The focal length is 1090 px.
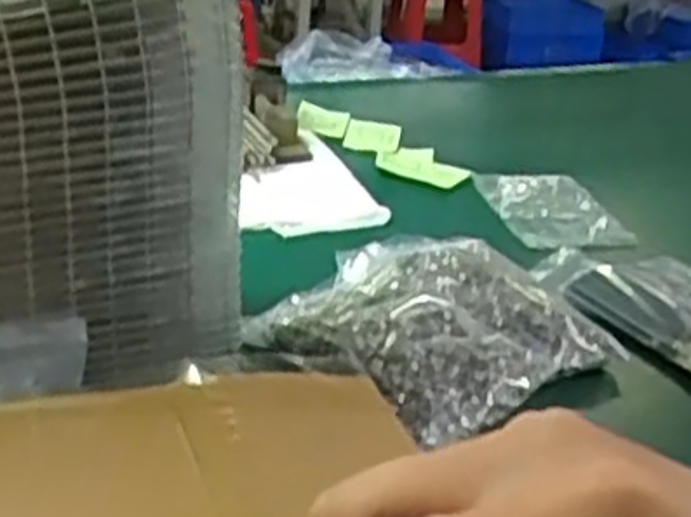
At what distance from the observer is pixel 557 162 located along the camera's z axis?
95.13 inches

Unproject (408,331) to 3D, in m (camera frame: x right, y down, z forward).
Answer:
(0.052, 0.061, 0.927)

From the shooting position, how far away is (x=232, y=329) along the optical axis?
92.3 centimetres

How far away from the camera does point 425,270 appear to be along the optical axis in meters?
1.15

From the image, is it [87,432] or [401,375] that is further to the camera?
[401,375]

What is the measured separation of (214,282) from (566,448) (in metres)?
0.72

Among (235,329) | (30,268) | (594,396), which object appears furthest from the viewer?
(594,396)

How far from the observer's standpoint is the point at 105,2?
2.425 ft

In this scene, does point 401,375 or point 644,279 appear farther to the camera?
point 644,279

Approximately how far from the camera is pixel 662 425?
100.8 centimetres

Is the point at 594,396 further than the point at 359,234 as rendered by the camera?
No

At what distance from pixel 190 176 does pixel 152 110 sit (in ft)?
0.23

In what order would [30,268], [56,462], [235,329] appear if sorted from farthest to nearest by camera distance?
1. [235,329]
2. [30,268]
3. [56,462]

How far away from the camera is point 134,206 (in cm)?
84.1

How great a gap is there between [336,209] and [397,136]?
1.838ft

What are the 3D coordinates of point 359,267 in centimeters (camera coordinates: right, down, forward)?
(1.4, 0.9, 111.4)

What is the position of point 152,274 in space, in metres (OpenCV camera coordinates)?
(-0.155, 0.013, 0.870)

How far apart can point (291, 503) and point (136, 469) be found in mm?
54

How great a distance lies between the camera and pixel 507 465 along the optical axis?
0.657 feet

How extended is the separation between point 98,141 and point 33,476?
46.0 centimetres

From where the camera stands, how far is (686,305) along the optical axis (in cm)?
119.0

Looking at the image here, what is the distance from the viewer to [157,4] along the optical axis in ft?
2.52

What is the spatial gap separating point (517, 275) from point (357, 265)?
0.17 meters
